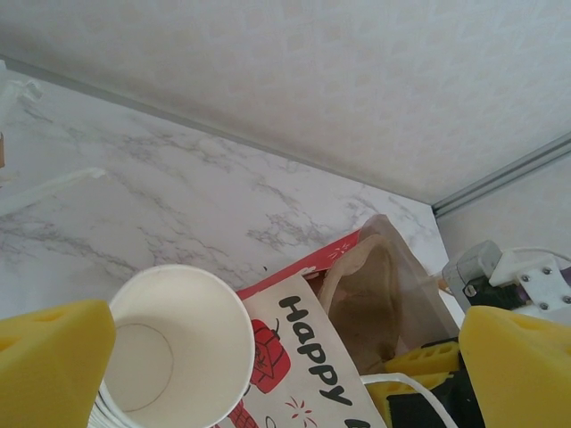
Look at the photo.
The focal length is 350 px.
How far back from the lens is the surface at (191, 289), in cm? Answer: Around 22.3 centimetres.
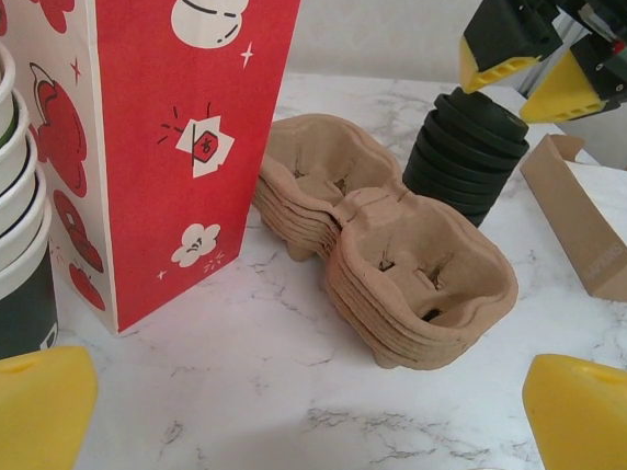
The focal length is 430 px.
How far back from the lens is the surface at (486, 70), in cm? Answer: Around 29.9 centimetres.
